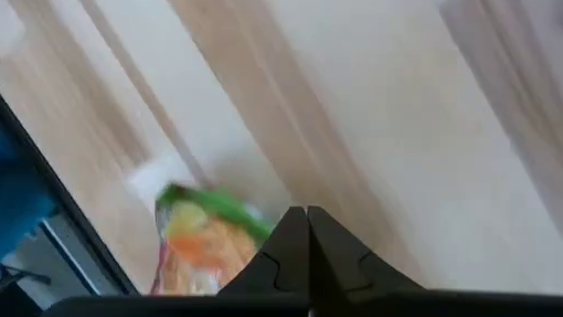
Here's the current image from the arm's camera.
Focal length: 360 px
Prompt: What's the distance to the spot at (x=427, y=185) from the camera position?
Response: 0.151 m

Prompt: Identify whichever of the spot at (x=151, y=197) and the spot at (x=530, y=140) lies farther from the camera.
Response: The spot at (x=151, y=197)

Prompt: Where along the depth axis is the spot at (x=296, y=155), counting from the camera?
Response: 0.166 m

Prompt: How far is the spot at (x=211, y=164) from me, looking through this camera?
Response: 0.184 m

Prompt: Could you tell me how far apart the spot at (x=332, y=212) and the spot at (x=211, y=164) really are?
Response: 0.066 m

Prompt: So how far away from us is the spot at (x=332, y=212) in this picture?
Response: 0.169 m

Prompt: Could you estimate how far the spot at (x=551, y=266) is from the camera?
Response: 0.145 m

